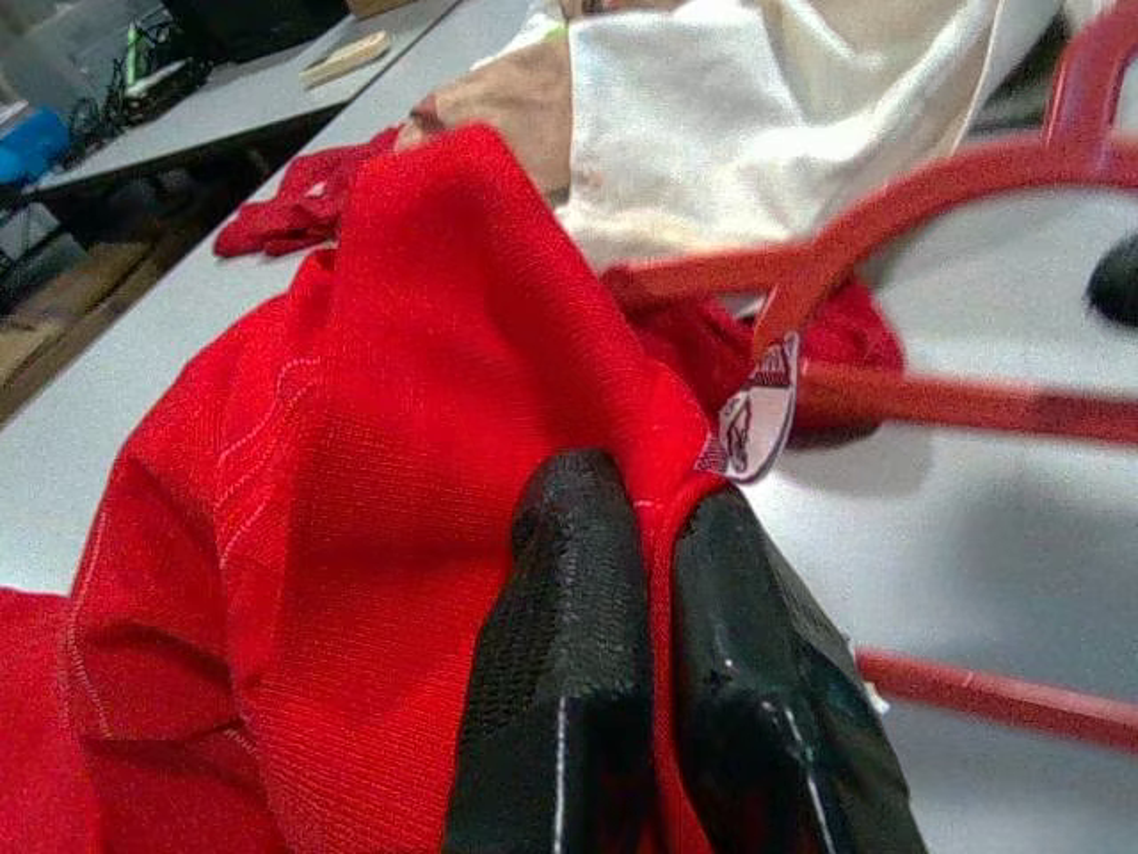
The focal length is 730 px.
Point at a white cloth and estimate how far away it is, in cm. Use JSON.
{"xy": [733, 123], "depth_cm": 31.5}
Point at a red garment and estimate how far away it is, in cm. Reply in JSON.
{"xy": [294, 568], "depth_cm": 9.5}
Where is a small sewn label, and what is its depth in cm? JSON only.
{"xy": [756, 417], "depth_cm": 8.7}
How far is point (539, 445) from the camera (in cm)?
10.0
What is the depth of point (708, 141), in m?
0.312
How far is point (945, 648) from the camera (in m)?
0.196
